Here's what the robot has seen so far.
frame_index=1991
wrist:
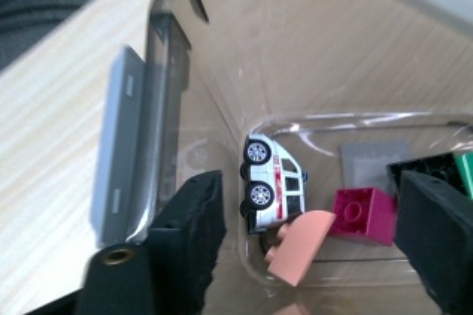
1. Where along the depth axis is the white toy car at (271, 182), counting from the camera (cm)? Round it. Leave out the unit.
20
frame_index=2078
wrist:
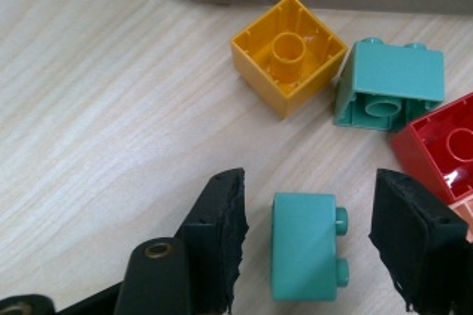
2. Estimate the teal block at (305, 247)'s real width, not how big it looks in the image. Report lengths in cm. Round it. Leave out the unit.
2
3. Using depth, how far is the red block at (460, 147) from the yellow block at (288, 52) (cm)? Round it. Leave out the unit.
8
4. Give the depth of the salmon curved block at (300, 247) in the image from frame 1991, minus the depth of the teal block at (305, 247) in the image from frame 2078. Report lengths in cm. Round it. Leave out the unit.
8
